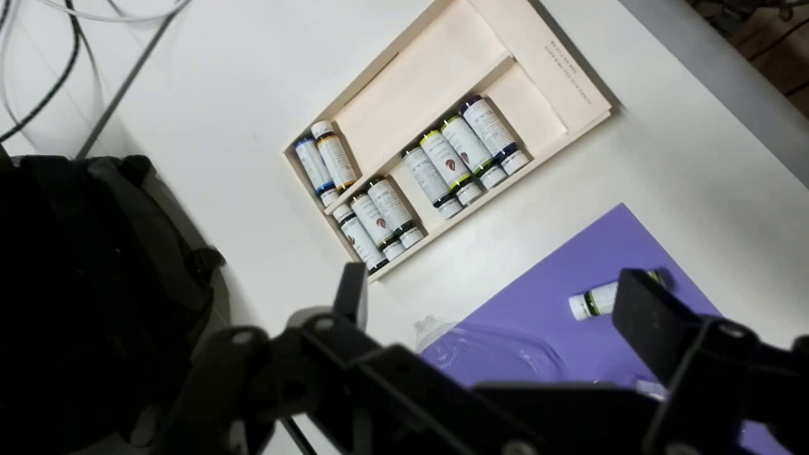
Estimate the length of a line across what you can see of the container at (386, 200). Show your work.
Real size ≈ 8.1 cm
Edge pixels: (372, 179), (415, 243)
Size in the image = √((415 - 372)² + (243 - 179)²) = 77 px
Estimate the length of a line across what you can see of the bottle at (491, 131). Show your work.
Real size ≈ 8.0 cm
Edge pixels: (468, 100), (519, 168)
Size in the image = √((519 - 468)² + (168 - 100)²) = 85 px
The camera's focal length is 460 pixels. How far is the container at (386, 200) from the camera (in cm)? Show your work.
Depth = focal length × real size / size in the image = 460 × 8.1 / 77 = 48.4 cm
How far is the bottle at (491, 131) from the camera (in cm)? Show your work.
Depth = focal length × real size / size in the image = 460 × 8.0 / 85 = 43.3 cm
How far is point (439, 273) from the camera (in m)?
0.491
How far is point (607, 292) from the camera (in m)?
0.409
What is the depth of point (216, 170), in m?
0.590
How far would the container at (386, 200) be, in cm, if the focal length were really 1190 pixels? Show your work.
Depth = focal length × real size / size in the image = 1190 × 8.1 / 77 = 125.2 cm
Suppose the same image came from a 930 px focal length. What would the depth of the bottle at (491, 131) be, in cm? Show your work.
Depth = focal length × real size / size in the image = 930 × 8.0 / 85 = 87.5 cm
